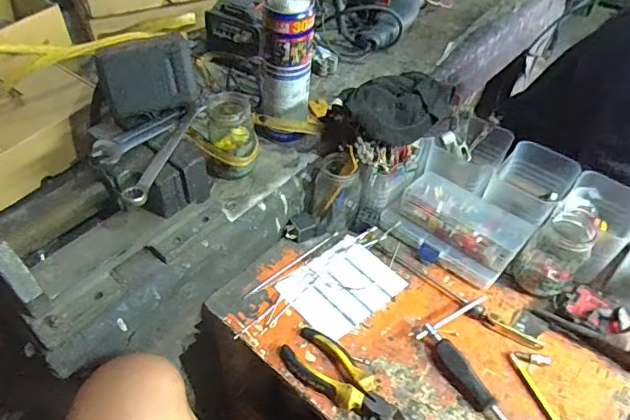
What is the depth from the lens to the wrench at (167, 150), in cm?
55.5
